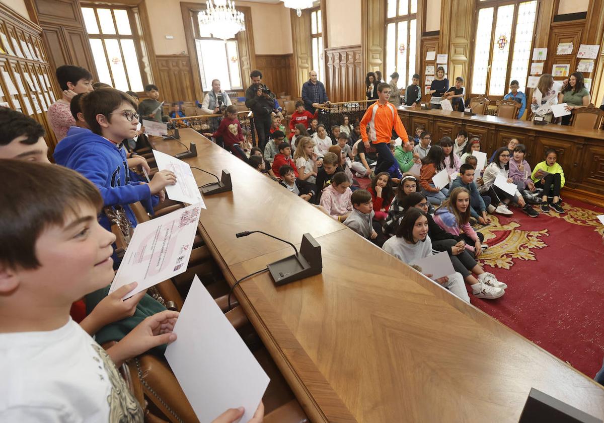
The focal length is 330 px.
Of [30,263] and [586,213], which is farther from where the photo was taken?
[586,213]

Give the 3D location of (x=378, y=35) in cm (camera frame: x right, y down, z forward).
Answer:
(193, -445, 831)

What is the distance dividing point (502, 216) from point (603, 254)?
0.96 metres

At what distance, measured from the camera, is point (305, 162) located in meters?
3.95

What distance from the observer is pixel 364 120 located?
3996mm

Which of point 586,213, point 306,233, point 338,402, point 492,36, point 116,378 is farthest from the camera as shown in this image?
point 492,36

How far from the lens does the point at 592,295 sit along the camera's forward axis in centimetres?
226

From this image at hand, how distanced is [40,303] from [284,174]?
293 cm

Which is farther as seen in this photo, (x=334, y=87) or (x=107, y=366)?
(x=334, y=87)

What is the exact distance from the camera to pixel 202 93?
34.2 ft

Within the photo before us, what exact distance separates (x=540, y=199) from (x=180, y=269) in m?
4.21

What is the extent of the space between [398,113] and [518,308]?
4.65 m

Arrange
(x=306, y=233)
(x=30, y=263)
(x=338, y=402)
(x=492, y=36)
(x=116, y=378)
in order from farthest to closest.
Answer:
(x=492, y=36) > (x=306, y=233) > (x=338, y=402) > (x=116, y=378) > (x=30, y=263)

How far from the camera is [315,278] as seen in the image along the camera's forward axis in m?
1.17

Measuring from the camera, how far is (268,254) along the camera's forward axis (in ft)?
4.39

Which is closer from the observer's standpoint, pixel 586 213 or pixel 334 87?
pixel 586 213

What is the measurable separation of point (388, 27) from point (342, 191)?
23.7 ft

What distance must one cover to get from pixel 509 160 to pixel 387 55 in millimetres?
5844

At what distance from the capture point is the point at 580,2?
5.12m

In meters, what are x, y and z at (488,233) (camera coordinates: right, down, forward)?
(1.83, 0.22, 3.22)

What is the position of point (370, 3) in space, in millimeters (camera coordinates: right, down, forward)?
(1664, -5028, 7949)

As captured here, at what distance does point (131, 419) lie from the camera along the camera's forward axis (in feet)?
1.86

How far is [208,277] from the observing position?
5.55 feet
